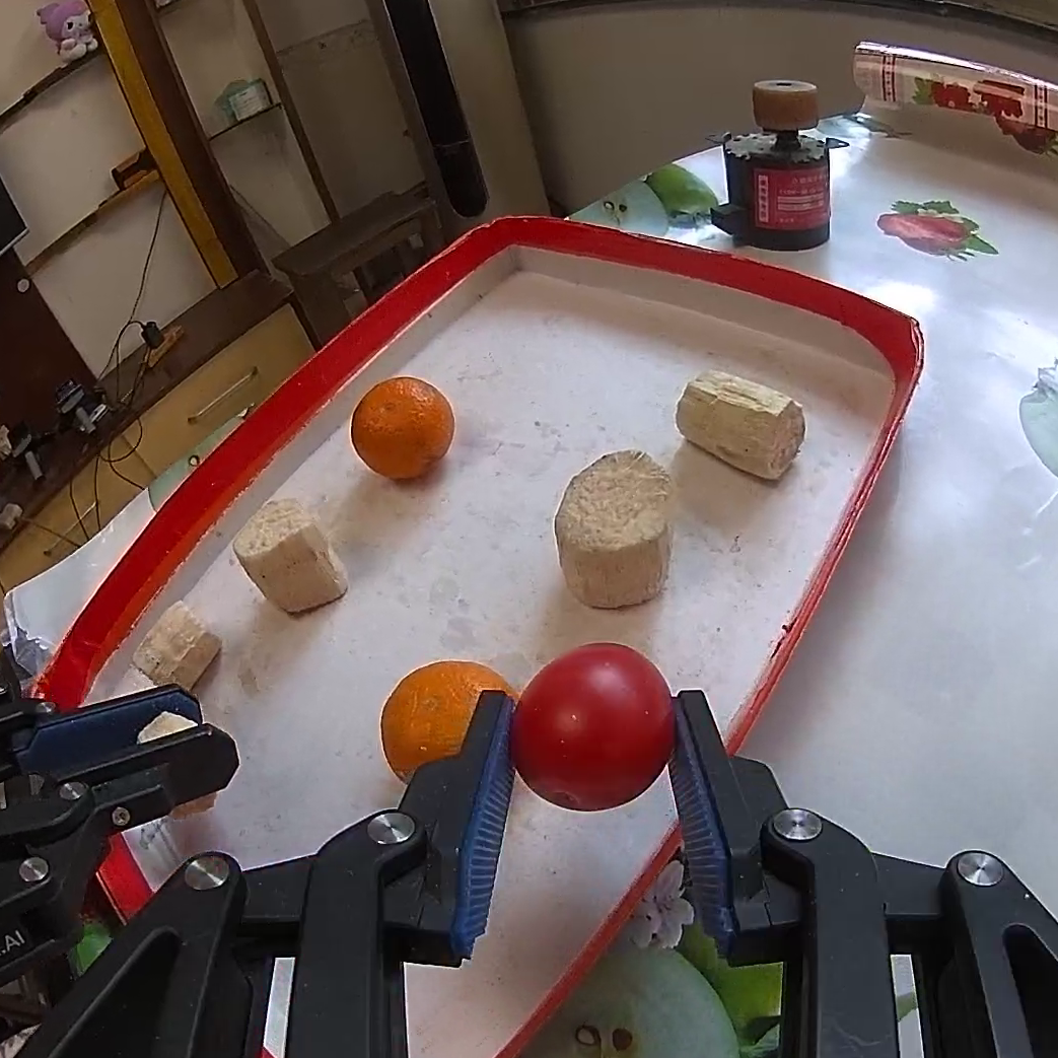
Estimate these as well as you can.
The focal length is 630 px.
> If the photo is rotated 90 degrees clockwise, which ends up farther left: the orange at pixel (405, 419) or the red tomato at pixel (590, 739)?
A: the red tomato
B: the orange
A: the red tomato
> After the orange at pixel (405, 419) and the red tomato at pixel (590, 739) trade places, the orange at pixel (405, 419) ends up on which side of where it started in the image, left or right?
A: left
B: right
B: right
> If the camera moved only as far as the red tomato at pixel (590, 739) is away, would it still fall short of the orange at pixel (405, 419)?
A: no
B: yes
B: yes
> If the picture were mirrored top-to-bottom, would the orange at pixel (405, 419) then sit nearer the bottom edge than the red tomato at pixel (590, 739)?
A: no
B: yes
B: yes
